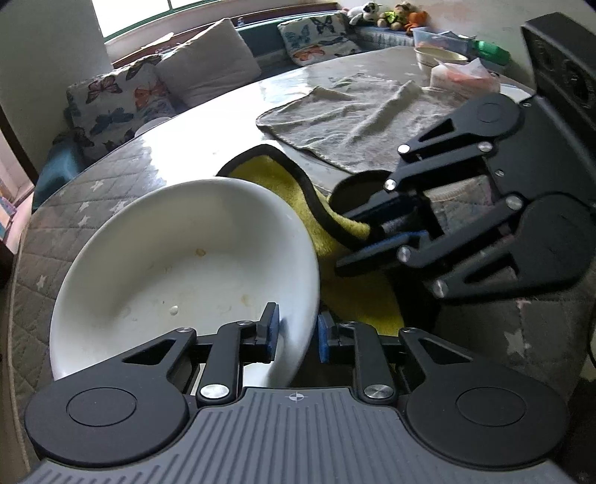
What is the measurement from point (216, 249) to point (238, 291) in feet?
0.140

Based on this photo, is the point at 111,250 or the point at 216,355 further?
the point at 111,250

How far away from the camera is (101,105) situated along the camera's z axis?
1.092m

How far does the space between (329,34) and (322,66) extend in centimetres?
161.6

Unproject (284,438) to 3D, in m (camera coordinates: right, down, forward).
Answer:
(-0.003, 0.039, 0.047)

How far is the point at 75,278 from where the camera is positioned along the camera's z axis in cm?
16.2

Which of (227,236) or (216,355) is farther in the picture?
(227,236)

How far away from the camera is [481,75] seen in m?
0.325

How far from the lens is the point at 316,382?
15.7 centimetres

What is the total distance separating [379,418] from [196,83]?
68.81 inches

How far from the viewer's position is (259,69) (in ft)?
5.172

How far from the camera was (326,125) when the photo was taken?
362 mm

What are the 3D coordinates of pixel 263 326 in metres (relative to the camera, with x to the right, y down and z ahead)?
(-0.014, 0.034, 0.113)

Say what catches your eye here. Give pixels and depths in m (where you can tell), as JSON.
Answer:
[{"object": "small bowl", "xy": [440, 57]}, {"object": "grey towel", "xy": [354, 115], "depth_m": 0.375}, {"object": "wide white bowl", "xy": [178, 268], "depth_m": 0.211}]

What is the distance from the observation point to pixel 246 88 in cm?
52.2

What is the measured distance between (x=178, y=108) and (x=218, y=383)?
1.725 m

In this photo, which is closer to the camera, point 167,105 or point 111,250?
point 111,250

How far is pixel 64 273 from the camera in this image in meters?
0.250
